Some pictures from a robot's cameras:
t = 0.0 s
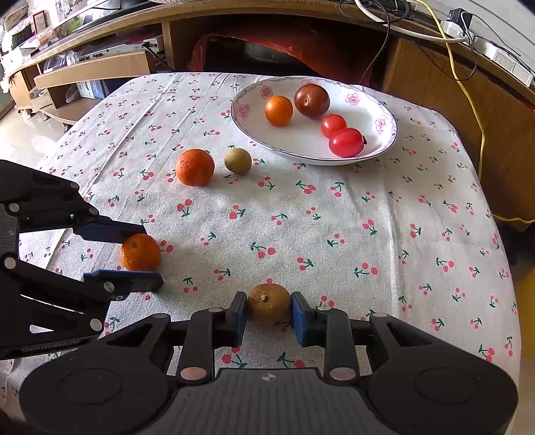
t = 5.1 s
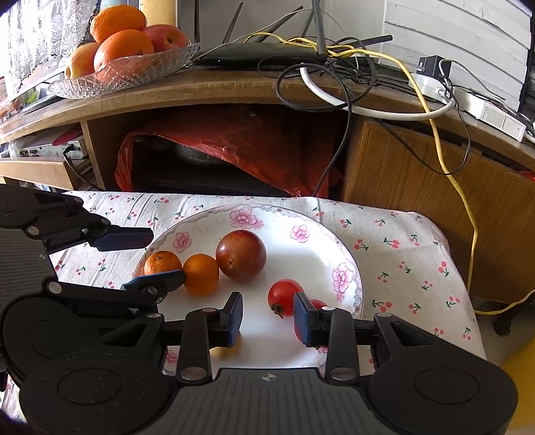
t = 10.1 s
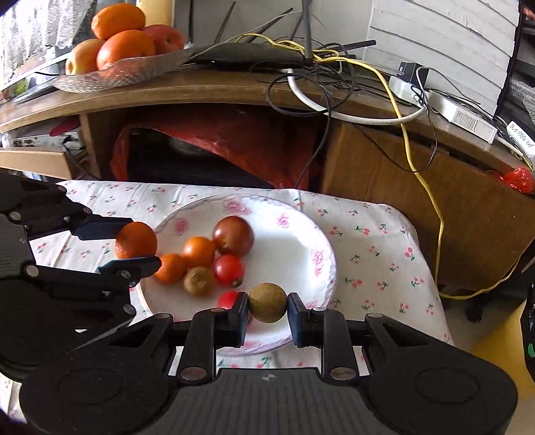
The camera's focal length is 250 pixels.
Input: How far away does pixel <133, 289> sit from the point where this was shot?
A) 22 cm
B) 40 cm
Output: A)
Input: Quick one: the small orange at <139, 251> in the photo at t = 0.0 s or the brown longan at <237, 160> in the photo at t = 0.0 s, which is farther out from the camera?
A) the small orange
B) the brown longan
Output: B)
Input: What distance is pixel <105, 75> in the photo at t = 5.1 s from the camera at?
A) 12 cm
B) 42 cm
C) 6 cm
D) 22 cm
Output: D)
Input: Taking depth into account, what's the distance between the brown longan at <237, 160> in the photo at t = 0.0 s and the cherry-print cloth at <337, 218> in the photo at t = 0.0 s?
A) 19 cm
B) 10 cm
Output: B)
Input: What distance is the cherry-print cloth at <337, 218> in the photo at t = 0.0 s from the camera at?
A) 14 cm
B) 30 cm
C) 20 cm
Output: C)
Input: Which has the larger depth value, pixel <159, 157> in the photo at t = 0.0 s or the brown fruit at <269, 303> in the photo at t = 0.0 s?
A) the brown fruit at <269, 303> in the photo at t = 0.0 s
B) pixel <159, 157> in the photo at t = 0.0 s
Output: B)
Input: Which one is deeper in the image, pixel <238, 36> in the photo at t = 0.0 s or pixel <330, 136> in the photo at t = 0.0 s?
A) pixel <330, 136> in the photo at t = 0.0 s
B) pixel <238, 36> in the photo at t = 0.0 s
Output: B)
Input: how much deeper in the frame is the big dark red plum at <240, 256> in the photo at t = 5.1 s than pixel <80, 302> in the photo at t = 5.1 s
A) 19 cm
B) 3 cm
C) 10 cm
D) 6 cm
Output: C)
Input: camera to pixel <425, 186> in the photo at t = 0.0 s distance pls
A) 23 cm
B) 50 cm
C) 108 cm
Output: A)
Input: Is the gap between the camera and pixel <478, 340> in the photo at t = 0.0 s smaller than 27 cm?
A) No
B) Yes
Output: B)
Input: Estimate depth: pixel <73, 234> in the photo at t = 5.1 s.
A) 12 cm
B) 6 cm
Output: A)
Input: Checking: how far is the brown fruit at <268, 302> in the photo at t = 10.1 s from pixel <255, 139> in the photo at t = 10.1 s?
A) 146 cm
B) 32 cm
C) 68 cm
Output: B)
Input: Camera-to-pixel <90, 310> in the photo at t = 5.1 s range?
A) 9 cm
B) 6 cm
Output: A)
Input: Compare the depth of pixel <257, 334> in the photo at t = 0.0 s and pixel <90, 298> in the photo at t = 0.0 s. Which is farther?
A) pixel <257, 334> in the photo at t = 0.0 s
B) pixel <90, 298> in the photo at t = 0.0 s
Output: A)
